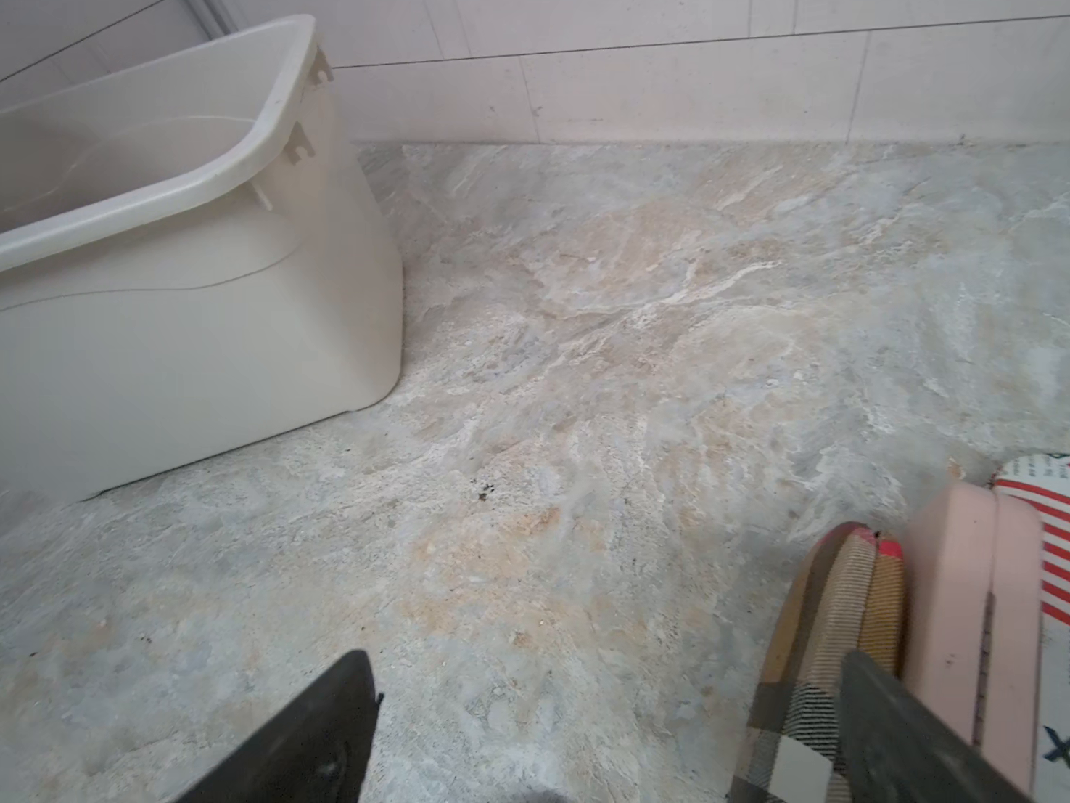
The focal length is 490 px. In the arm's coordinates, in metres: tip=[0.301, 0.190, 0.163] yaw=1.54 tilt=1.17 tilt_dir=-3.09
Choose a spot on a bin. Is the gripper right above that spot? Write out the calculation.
Bin: at (162, 292)
Where the gripper would land: (670, 765)
Gap right in the picture ≈ -0.216 m
Gap up in the picture ≈ 0.162 m
Picture right, in the arm's axes = (cos(yaw), sin(yaw)) = (cos(1.54), sin(1.54)) = (0.031, 1.000)
Picture up, in the arm's axes = (-sin(yaw), cos(yaw)) = (-1.000, 0.031)
Move = gap right · picture right + gap up · picture up = -0.216 · (0.031, 1.000) + 0.162 · (-1.000, 0.031) = (-0.169, -0.211) m
Target = tip + move = (0.301, 0.190) + (-0.169, -0.211) = (0.132, -0.021) m
Length of the move = √((-0.169)² + (-0.211)²) = 0.270 m
Lined up (within 0.02 m)? 0.270 ≥ 0.02, so no
